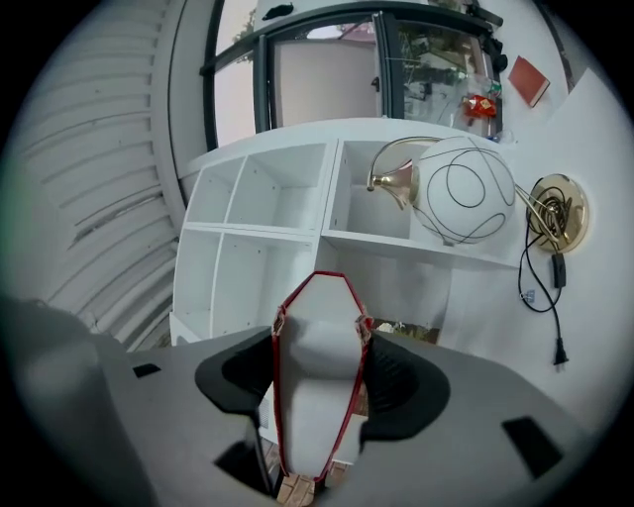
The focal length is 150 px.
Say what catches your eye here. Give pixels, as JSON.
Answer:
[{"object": "book", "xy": [320, 318]}]

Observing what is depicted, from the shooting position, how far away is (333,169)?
0.352 meters

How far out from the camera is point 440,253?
0.265 m

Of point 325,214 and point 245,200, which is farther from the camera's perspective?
point 245,200

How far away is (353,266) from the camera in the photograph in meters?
0.547

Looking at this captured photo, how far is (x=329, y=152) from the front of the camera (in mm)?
361

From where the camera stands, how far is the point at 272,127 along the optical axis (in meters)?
0.883

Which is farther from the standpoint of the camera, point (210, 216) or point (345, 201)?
point (210, 216)

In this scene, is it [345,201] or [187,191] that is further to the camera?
[187,191]

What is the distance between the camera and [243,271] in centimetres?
54.4

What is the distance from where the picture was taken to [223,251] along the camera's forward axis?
44.7 cm

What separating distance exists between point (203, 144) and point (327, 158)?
5.265 feet

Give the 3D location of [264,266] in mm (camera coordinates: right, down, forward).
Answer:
(-252, 58, 663)

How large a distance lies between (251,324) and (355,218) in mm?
640

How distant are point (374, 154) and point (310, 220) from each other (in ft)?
1.166

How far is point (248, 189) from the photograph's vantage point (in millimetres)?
502

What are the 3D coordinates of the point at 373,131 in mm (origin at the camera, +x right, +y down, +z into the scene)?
(202, -459, 448)

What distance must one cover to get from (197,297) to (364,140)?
3.123ft
